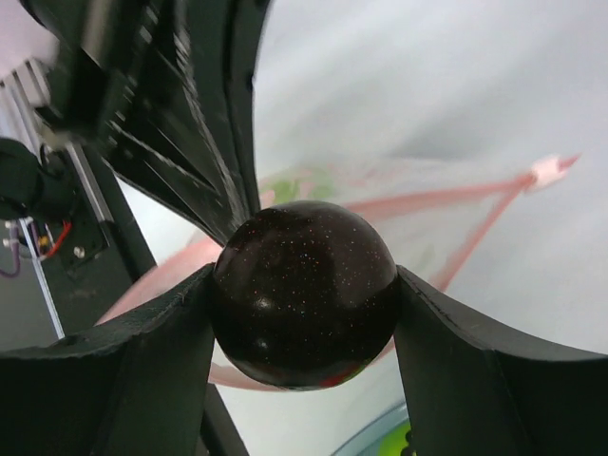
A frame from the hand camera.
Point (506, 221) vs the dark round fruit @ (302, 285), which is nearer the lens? The dark round fruit @ (302, 285)
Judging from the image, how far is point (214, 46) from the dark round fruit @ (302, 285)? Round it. 4 inches
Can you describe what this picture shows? A dark, round object is held between black gripper fingers above a pale surface, with something pink-edged behind it and other black equipment to the left.
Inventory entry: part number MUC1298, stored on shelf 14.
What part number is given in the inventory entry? MUC1298
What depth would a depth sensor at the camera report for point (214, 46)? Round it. 5 inches
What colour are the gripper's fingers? They are black.
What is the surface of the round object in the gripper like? It is smooth and slightly shiny, with small bright highlights.
